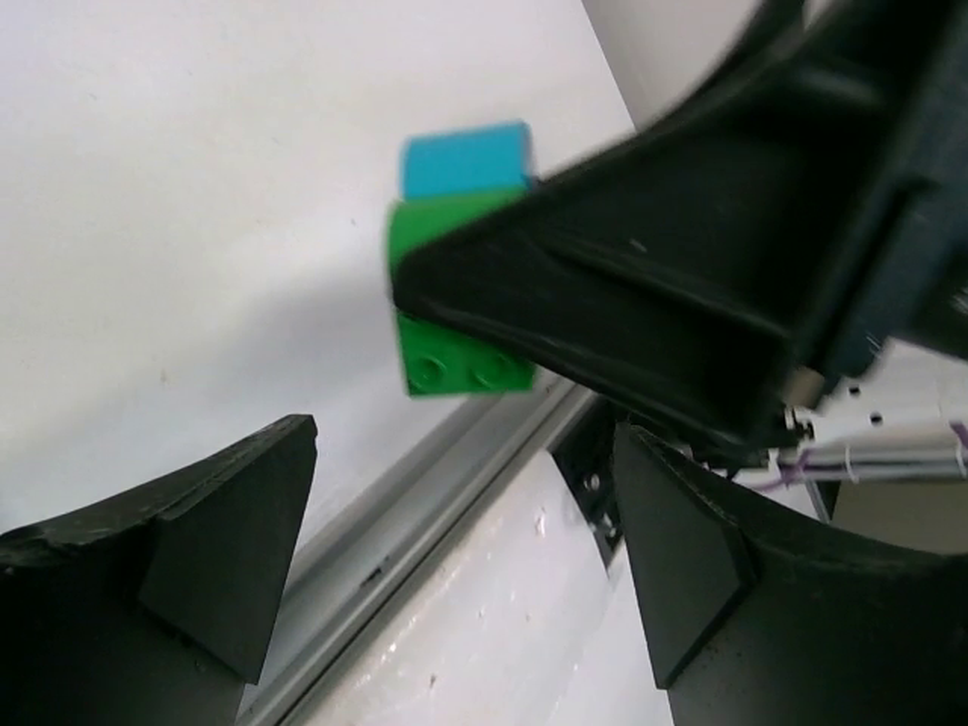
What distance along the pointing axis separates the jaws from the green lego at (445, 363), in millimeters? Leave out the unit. 6
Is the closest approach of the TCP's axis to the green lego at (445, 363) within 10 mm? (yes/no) No.
